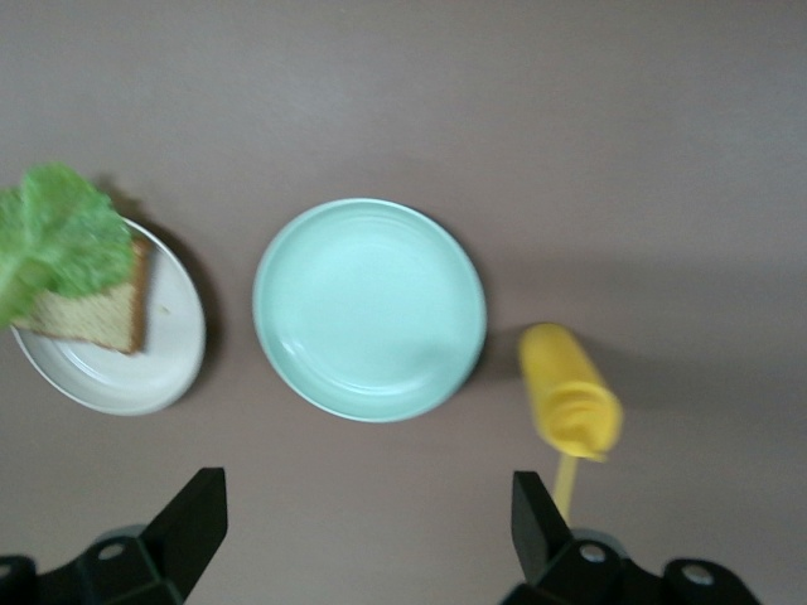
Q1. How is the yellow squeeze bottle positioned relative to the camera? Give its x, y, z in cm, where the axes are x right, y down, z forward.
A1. (10.0, 6.2, 28.7)

